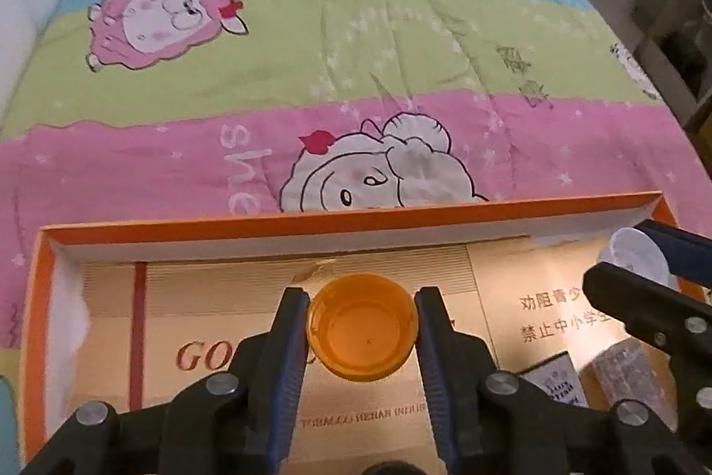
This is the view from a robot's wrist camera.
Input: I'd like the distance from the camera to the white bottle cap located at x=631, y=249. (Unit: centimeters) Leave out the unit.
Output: 14.3
